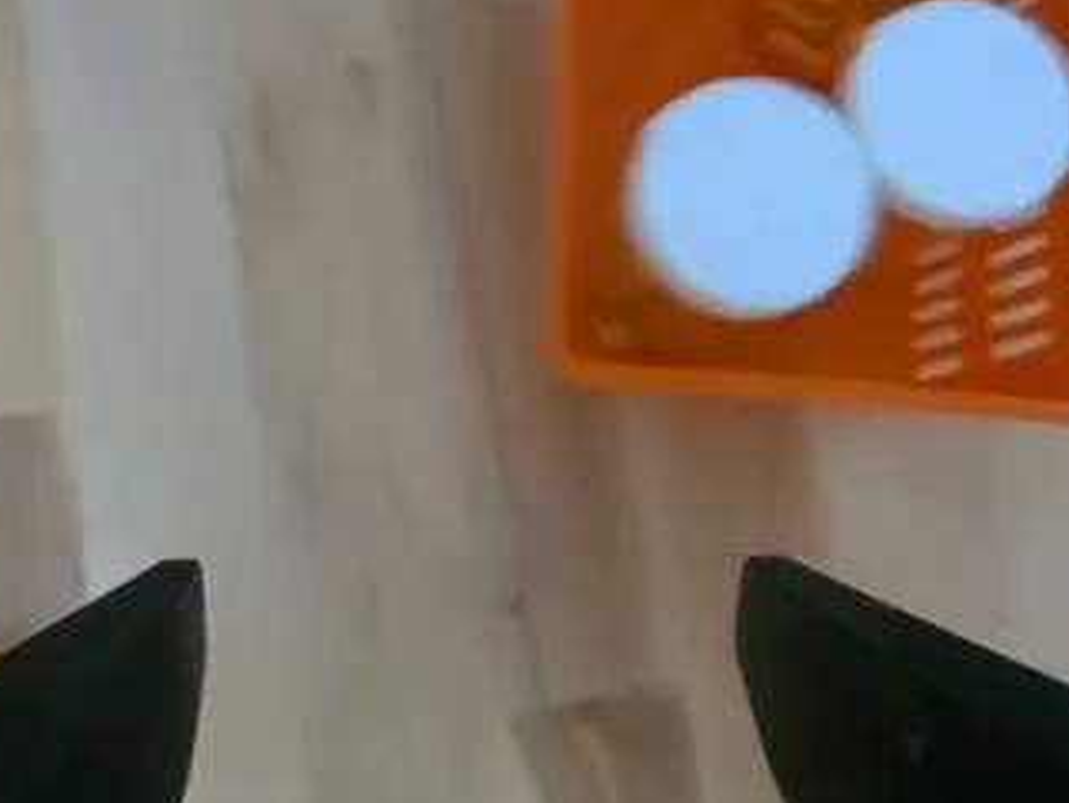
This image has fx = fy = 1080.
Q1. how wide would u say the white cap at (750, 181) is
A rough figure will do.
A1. ~2in

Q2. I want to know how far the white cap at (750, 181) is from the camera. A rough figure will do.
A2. ~8in

